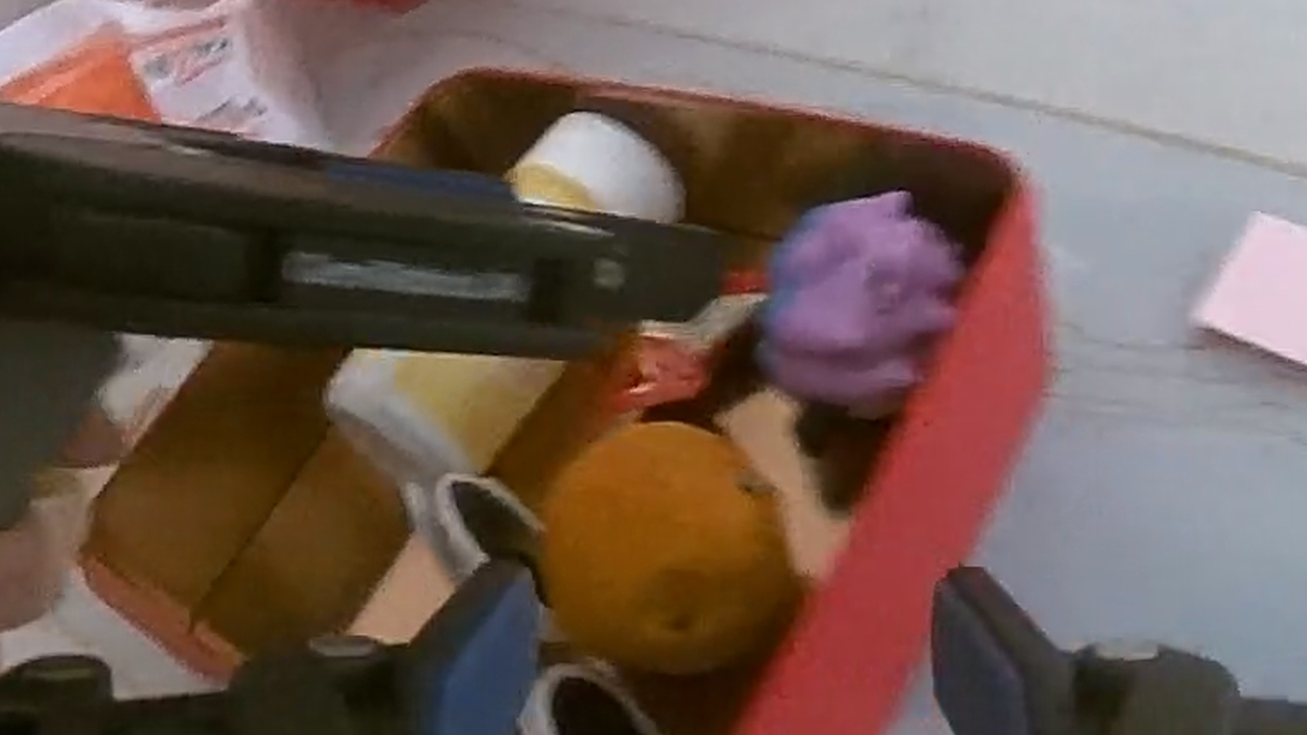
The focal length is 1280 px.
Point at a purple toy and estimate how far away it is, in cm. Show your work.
Pixel: (866, 275)
Edges: (844, 408), (877, 196)
Size in the image = √((877 − 844)² + (408 − 196)²) = 215 px
Real size ≈ 5.0 cm
Depth = focal length × real size / size in the image = 1280 × 5.0 / 215 = 29.8 cm
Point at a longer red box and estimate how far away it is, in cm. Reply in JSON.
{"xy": [236, 531], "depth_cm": 33.3}
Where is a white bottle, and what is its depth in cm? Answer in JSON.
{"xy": [418, 414], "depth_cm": 30.3}
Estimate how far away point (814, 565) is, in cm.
29.8
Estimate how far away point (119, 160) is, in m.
0.15
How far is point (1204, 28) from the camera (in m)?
0.39
